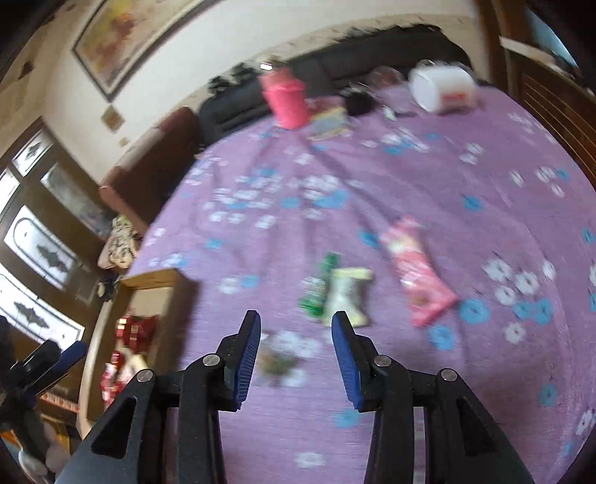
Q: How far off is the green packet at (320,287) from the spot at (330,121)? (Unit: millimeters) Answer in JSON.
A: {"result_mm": 359}
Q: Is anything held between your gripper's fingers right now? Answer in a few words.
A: No, nothing is held.
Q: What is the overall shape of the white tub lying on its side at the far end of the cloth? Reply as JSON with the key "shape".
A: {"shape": "cylindrical"}
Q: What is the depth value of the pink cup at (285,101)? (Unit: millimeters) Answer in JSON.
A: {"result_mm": 404}
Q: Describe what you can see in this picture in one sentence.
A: Black gripper fingers with blue tips reach over a purple, flower-patterned cloth with a few small packets on it, with an open box holding shiny red items to the left and a pink container and a white tub at the far end.
